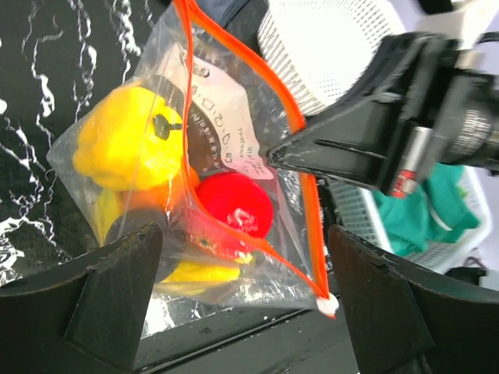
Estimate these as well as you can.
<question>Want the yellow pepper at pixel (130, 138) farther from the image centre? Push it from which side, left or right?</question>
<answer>right</answer>
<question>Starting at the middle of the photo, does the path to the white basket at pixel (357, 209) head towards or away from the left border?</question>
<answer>away from</answer>
